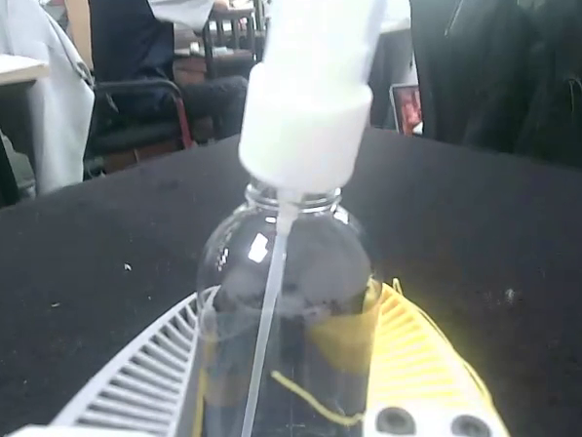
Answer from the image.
Operator: I'd like the distance from the camera to the capped bottle at (288, 269). (Unit: centimeters) Digits only.
Robot: 8.7
Operator: I'd like the distance from the camera to the spot at (48, 99). (Unit: centimeters) Digits only.
Robot: 119.6
Operator: I'd like the distance from the camera to the spot at (259, 37). (Unit: centimeters) Digits only.
Robot: 168.6
